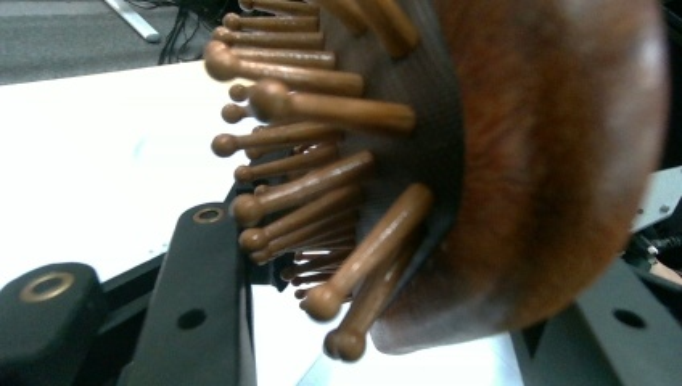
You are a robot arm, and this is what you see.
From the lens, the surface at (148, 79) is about 16.6 inches away.
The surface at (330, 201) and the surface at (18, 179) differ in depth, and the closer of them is the surface at (330, 201).
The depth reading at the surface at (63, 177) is 11.5 inches.
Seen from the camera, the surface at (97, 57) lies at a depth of 48.9 inches.
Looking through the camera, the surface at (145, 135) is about 14.3 inches away.
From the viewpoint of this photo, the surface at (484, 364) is 14.8 inches away.
